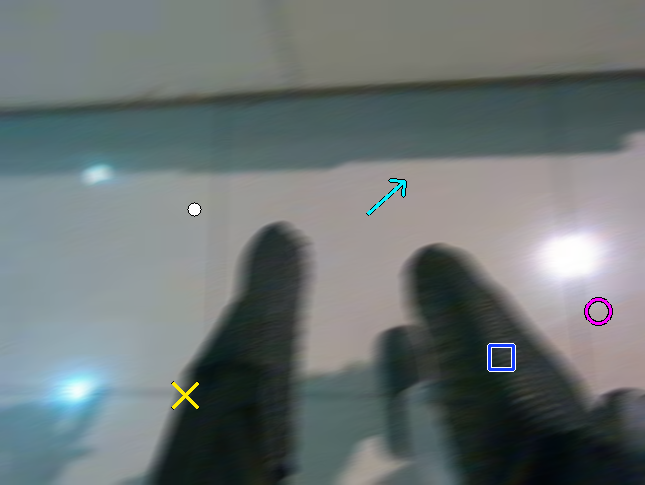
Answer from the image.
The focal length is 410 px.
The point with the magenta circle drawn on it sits 60.7 centimetres from the camera.
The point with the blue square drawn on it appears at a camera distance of 6.4 centimetres.
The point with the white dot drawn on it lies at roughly 71.1 centimetres from the camera.
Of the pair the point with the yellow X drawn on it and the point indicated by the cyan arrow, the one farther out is the point indicated by the cyan arrow.
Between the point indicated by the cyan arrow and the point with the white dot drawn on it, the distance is 35.8 centimetres.
